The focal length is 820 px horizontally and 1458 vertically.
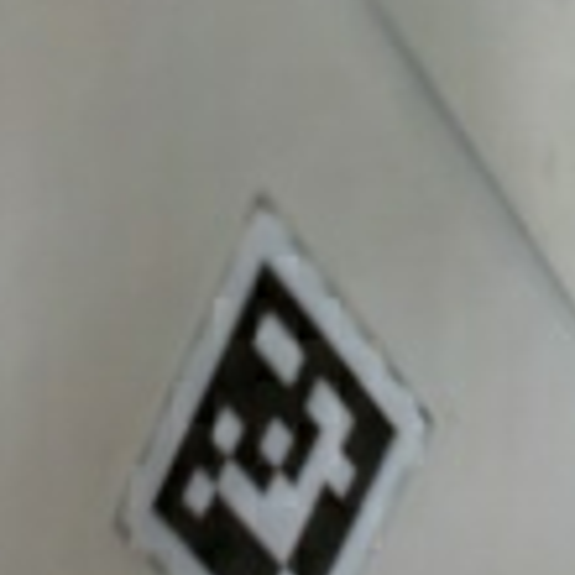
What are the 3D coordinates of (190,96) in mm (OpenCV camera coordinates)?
(-9, -10, 79)

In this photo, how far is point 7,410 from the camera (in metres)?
0.081

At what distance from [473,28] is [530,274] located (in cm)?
3.4

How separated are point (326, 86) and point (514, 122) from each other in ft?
0.166

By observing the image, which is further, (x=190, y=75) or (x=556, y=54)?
(x=556, y=54)

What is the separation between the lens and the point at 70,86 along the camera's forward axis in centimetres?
7.6

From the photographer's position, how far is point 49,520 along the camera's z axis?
0.083 metres

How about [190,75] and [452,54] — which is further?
[452,54]

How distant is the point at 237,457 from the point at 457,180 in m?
0.028

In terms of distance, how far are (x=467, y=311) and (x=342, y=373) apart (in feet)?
0.047

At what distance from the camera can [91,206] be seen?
0.079 metres

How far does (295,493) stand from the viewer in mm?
89

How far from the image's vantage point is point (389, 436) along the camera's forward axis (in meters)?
0.090

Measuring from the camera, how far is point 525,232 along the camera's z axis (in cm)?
9.0

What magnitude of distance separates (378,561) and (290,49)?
0.034 metres

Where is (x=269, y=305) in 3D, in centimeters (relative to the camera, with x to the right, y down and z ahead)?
(-0.2, 0.1, 8.4)

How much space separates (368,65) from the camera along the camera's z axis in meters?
0.082

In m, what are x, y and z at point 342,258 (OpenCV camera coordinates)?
(0.006, -0.002, 0.085)

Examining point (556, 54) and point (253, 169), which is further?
point (556, 54)

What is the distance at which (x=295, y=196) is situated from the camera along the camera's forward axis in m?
0.083
